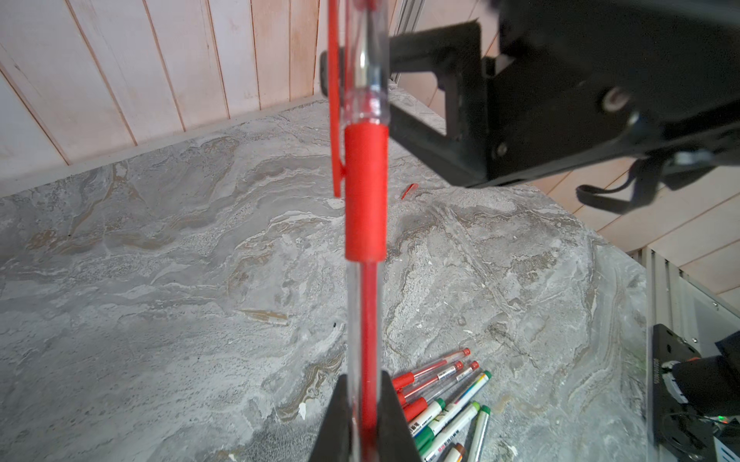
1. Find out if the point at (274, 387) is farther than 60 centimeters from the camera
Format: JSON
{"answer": false}
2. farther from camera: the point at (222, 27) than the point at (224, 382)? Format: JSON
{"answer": true}
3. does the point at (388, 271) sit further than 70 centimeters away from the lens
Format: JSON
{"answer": false}
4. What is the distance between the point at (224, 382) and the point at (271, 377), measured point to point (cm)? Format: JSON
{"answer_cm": 4.0}
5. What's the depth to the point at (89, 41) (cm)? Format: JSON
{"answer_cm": 28.5}
